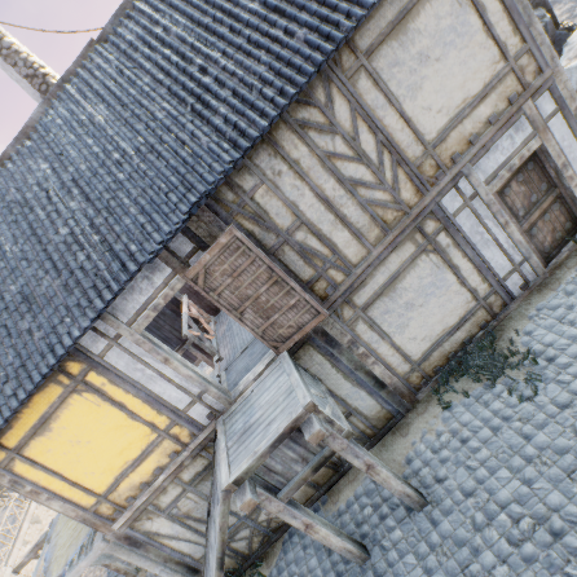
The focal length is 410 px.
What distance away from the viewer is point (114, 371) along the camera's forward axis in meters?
6.89

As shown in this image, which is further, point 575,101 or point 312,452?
point 575,101

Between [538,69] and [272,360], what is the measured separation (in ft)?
21.6

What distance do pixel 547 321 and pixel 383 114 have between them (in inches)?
184

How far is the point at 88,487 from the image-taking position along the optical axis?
7385 millimetres

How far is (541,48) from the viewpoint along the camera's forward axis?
23.3 ft

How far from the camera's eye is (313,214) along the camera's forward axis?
22.8 ft

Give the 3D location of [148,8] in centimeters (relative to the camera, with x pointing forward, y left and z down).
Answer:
(789, 254, -502)

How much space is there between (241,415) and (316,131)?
4.79 meters

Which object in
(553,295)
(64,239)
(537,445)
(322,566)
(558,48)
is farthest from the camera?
(558,48)

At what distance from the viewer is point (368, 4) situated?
5740mm

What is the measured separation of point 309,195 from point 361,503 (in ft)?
19.0

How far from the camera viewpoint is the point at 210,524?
767 centimetres

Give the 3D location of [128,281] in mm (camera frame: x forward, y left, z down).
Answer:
(6008, 2320, -81)

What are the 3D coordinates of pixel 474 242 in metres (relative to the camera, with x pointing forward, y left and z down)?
(7.75, -3.41, -0.81)

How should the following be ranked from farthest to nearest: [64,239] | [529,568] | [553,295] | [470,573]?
[553,295] → [64,239] → [470,573] → [529,568]

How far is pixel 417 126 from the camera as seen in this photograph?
6942 millimetres

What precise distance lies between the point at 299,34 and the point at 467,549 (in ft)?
25.4

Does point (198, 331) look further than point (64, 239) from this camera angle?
Yes

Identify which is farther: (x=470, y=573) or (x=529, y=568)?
(x=470, y=573)

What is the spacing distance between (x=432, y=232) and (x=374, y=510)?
520 cm

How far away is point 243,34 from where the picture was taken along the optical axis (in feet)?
21.5

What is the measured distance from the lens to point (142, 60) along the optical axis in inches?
294
